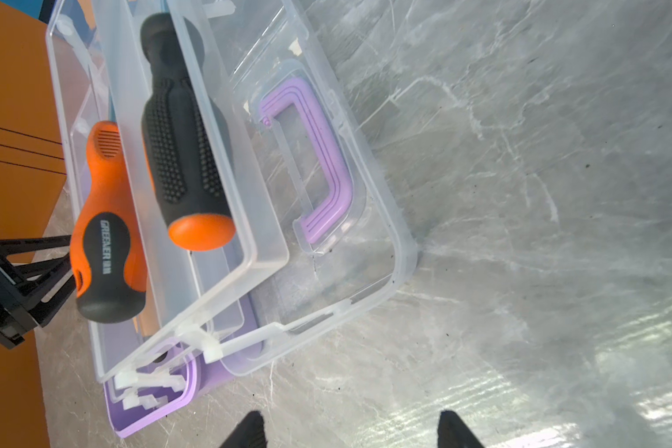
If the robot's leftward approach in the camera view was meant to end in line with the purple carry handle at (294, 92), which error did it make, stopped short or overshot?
stopped short
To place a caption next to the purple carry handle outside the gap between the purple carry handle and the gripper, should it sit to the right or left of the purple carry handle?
left
